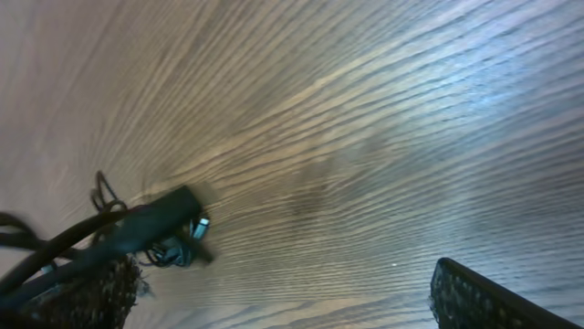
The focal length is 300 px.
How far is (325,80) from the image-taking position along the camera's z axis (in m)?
0.214

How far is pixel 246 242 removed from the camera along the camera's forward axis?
0.950 ft

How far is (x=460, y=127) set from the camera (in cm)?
17.0

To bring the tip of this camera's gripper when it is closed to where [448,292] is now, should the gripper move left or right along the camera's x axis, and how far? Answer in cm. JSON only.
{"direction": "right", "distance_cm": 4.6}

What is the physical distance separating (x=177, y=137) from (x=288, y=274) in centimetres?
18.7

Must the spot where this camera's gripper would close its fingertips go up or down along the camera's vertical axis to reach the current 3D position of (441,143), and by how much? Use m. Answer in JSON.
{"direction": "up", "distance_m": 0.046}

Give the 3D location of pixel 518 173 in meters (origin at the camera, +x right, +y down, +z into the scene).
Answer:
(0.123, 0.005, 0.158)

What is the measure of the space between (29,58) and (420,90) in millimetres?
692

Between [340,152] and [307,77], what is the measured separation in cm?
6.1

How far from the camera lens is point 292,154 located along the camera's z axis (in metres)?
0.241

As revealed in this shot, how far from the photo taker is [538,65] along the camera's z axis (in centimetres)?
14.6

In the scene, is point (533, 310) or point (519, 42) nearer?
point (533, 310)

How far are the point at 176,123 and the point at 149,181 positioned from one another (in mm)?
101

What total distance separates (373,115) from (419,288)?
121 millimetres

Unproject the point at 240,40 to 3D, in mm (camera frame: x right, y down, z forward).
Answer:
(-42, -104, 252)

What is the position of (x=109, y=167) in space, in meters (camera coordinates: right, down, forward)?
(-0.264, 0.007, 0.433)

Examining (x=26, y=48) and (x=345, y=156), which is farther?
(x=26, y=48)

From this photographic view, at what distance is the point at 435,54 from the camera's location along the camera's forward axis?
17.1 centimetres

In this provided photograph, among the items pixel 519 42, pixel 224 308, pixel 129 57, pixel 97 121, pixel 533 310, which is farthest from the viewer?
pixel 97 121

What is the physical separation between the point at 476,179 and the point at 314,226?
12.0cm

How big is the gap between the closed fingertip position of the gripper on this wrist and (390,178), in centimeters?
12.6

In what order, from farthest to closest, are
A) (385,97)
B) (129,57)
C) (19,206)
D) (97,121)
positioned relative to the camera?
(19,206), (97,121), (129,57), (385,97)

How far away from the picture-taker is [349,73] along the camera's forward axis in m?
0.202

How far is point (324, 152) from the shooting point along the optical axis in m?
0.224

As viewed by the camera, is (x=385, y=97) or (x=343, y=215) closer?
(x=385, y=97)

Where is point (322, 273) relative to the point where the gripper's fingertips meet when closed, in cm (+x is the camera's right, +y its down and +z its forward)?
(2.7, 5.6, 14.9)

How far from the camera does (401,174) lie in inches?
7.63
